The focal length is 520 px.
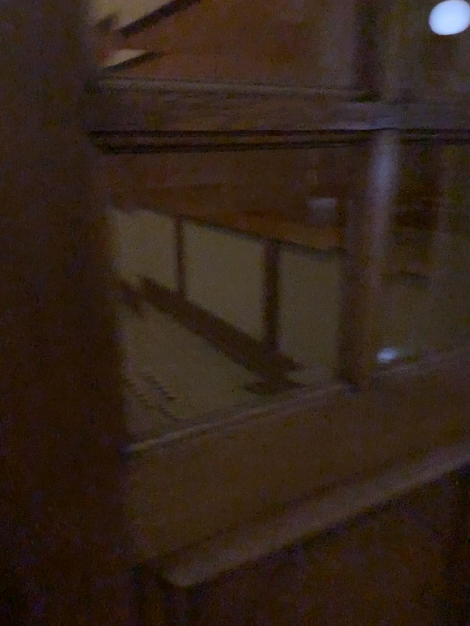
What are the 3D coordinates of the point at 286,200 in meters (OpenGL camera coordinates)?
(0.26, 0.52, -2.55)

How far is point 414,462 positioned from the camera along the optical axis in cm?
78

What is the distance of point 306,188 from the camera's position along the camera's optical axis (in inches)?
93.8

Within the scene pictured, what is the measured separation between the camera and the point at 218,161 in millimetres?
3064

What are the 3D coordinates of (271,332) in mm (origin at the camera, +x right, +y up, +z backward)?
(212, -149, -2922)

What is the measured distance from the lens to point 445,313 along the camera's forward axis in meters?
0.65

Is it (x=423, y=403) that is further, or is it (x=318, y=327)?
(x=318, y=327)

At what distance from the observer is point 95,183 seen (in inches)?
17.5

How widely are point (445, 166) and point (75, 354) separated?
0.47 metres

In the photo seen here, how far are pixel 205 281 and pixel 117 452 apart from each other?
2.91 m

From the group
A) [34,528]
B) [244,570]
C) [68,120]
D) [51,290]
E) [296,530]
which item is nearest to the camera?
[68,120]

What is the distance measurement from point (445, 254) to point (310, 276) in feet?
6.22

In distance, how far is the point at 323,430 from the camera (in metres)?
0.77

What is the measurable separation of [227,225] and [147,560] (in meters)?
2.53

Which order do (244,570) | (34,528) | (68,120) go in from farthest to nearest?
(244,570) > (34,528) > (68,120)

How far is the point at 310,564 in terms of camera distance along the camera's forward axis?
86 cm

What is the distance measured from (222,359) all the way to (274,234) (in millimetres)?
1054

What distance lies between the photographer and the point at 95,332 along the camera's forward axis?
48 cm

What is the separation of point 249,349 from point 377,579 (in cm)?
216

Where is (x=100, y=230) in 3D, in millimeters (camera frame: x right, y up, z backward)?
(-117, 67, -456)

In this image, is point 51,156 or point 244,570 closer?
point 51,156

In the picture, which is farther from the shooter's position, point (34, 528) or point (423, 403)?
point (423, 403)

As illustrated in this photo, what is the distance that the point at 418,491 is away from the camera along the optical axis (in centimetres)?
84
